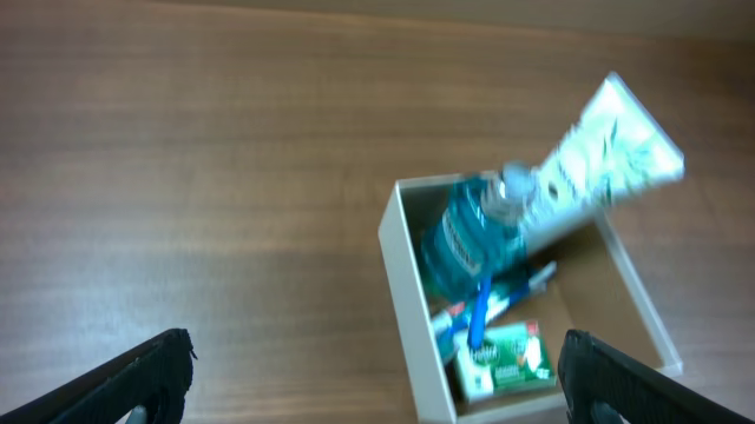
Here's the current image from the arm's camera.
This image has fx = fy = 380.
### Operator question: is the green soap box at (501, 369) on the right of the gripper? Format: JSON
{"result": true}

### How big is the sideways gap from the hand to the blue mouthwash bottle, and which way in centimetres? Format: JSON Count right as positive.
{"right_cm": 7.3}

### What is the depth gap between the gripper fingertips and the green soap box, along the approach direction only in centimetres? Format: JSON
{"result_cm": 16.9}

